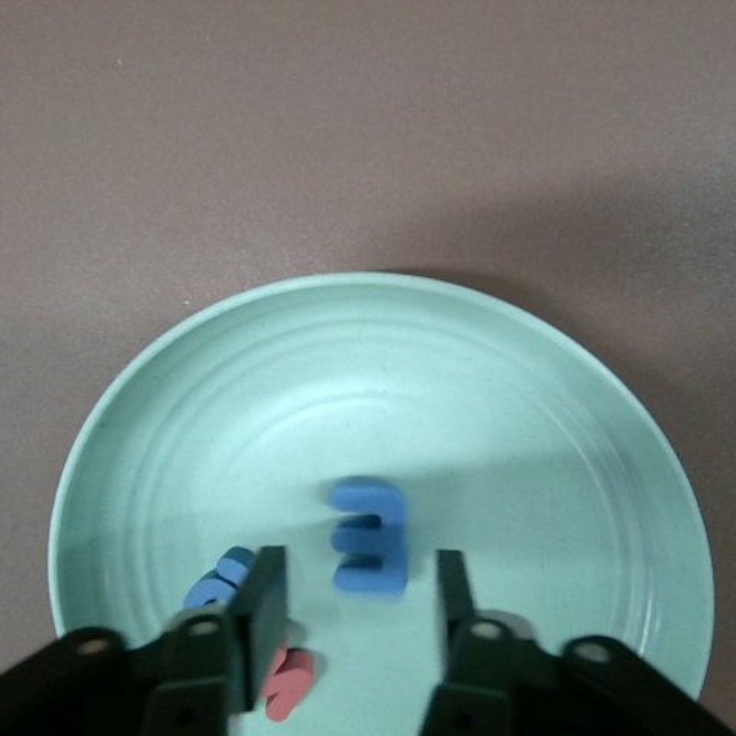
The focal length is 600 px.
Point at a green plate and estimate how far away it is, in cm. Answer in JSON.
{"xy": [312, 382], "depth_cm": 18.9}
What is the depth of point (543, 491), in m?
0.19
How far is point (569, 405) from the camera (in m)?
0.17
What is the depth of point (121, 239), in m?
0.19
